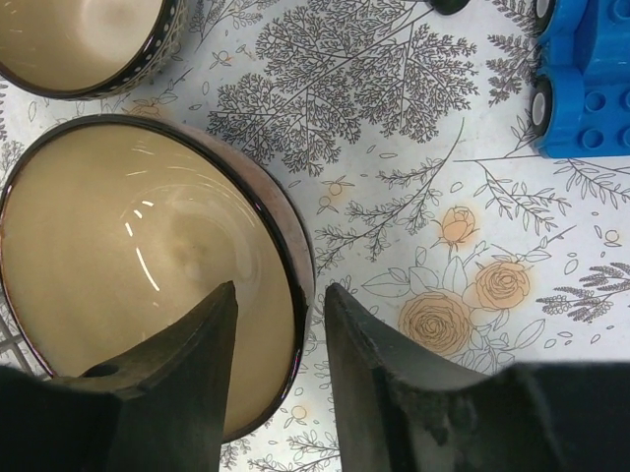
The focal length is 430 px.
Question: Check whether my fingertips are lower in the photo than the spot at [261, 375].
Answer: no

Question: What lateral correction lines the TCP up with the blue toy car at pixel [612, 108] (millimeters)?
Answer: right by 147mm

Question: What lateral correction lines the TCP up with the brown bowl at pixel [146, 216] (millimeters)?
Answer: left by 59mm

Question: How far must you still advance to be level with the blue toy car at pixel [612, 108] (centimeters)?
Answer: 8.3cm

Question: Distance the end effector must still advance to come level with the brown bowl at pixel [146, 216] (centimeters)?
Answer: 4.6cm

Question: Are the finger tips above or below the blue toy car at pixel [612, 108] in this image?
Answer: below

